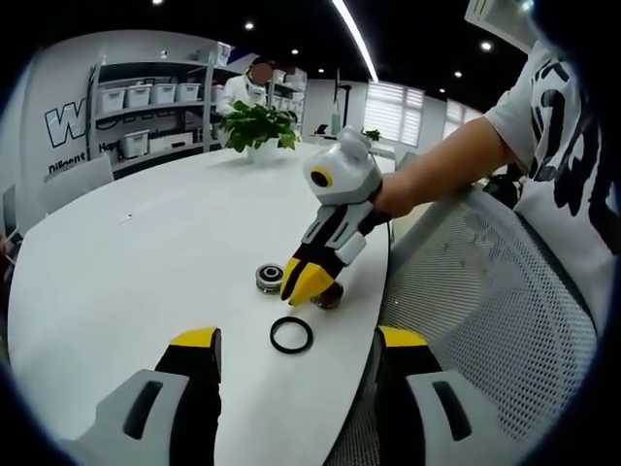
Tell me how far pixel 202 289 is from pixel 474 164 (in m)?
0.434

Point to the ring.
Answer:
(291, 335)

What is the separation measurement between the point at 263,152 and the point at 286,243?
660mm

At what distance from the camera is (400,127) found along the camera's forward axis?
443.2 cm

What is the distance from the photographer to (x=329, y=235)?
9.44 inches

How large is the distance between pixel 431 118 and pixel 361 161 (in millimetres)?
5730

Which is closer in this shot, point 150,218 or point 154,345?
point 154,345

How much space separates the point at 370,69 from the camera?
10.801 ft

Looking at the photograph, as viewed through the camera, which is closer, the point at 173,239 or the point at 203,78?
the point at 173,239

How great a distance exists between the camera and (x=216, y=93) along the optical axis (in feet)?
6.620

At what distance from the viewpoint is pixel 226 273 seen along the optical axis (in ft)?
0.917

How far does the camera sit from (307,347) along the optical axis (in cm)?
19.6

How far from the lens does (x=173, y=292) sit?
0.754 feet

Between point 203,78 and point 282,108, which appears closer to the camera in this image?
point 203,78

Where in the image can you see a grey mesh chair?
(484, 291)

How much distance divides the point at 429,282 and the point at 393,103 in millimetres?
5760

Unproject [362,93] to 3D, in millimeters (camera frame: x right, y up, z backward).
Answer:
(1543, 3855, -4443)

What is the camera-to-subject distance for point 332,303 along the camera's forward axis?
241mm

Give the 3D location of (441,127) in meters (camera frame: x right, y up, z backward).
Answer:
(3.522, 2.794, -3.884)
